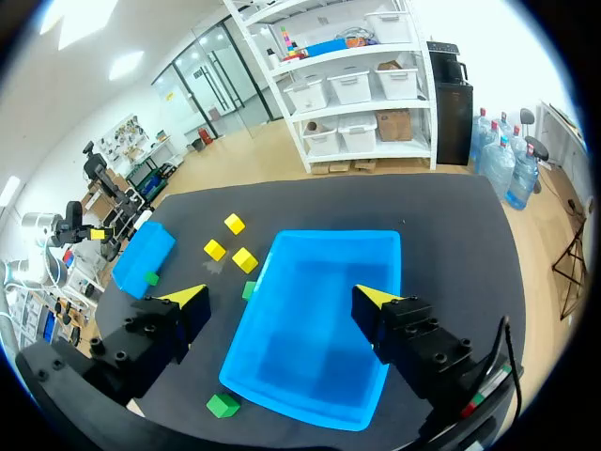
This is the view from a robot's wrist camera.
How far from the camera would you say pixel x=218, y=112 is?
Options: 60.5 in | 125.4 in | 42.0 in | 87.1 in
125.4 in
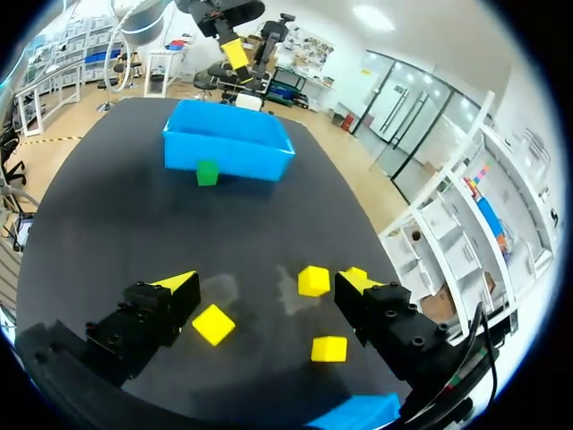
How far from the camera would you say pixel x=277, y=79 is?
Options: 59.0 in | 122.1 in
122.1 in
